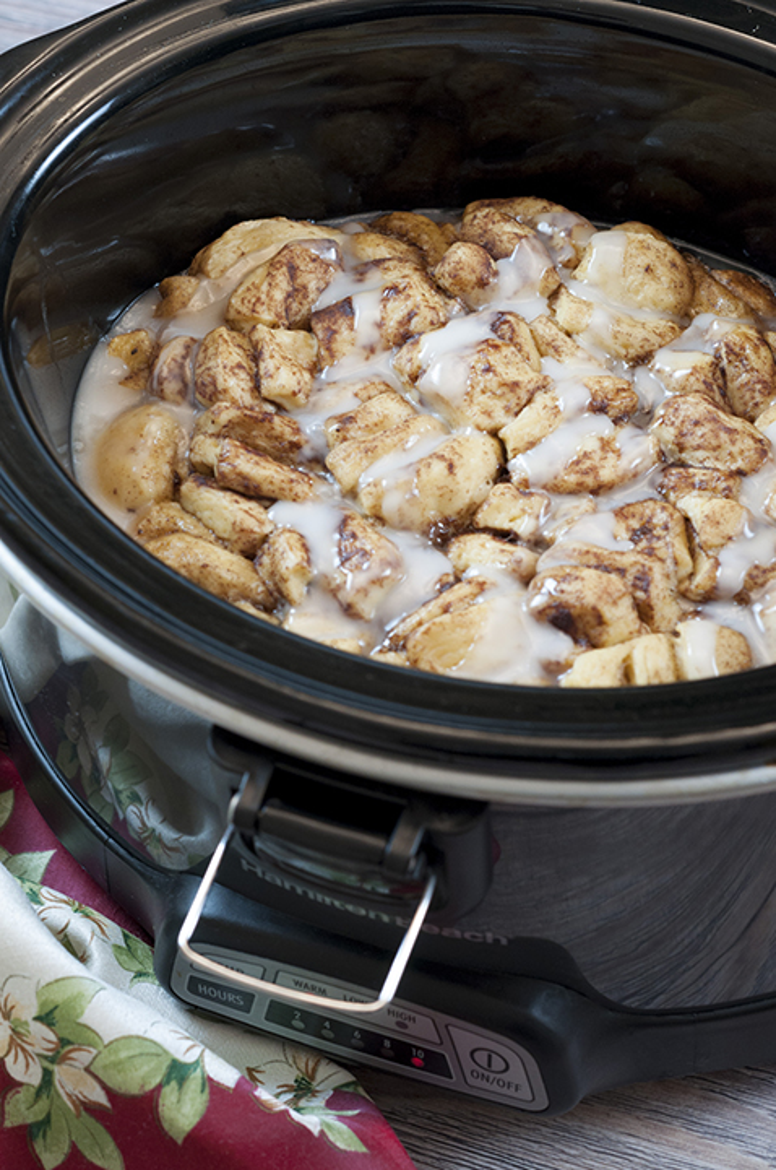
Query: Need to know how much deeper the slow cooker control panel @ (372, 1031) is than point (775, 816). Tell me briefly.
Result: Roughly 74 mm farther from the camera.
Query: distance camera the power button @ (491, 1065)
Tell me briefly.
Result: Looks like 546 mm.
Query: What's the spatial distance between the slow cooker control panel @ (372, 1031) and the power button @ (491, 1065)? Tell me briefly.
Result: Roughly 39 mm.
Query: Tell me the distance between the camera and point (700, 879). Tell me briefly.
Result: 500 mm.
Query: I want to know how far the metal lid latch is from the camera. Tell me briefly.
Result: Estimated at 491 mm.
